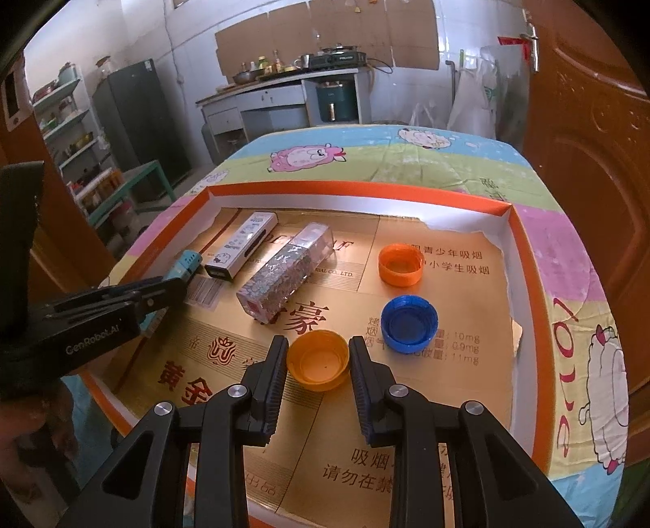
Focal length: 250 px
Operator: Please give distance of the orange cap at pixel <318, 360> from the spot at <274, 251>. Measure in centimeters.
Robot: 11
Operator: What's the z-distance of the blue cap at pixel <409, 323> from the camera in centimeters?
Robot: 13
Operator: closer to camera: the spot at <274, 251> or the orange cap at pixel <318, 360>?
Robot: orange cap at pixel <318, 360>
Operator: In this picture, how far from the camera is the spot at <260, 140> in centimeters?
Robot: 46
